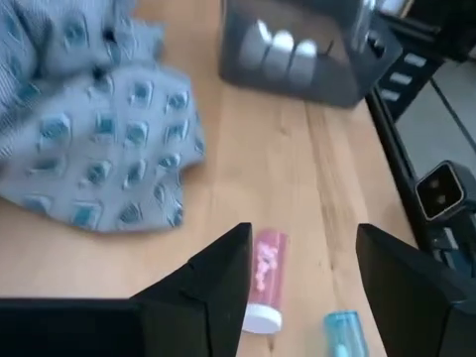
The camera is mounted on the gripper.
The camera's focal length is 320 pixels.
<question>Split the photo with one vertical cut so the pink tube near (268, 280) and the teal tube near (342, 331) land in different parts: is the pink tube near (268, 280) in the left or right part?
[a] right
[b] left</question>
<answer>b</answer>
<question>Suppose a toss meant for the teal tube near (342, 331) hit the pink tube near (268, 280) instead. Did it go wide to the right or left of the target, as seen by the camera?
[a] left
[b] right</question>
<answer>a</answer>
